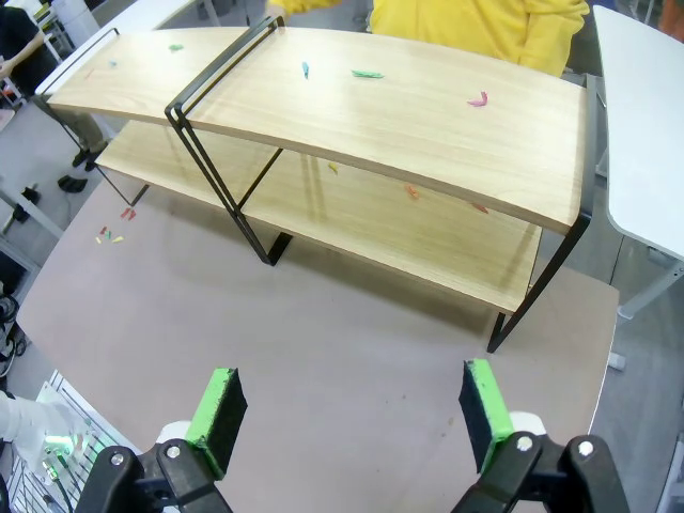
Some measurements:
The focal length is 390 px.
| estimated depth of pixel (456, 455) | 49cm |
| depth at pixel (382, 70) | 37cm |
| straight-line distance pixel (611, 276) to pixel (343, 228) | 144cm |
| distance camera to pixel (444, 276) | 45cm |
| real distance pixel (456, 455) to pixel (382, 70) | 51cm |
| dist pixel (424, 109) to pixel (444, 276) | 20cm |
